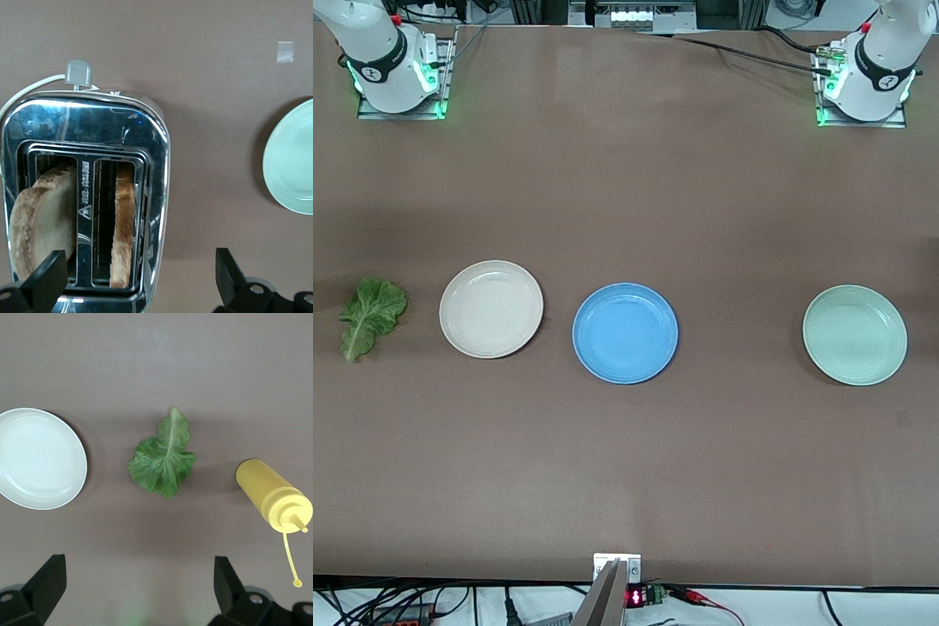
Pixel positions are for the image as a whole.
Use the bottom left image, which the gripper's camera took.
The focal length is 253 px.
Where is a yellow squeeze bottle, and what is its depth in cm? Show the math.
Position in the image: (272, 492)
Endpoints: (270, 525), (310, 502)
Apparent span = √((310 - 270)² + (525 - 502)²) = 46 px
Physical span ≈ 6.1 cm
Depth = focal length · physical span / apparent span = 253 · 6.1 / 46 = 33.5 cm
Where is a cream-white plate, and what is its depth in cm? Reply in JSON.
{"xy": [34, 458], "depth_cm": 48.8}
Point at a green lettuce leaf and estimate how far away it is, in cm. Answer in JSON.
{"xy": [162, 461], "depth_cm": 47.6}
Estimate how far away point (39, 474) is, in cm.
49.8
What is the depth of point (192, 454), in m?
0.48
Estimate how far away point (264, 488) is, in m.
0.38
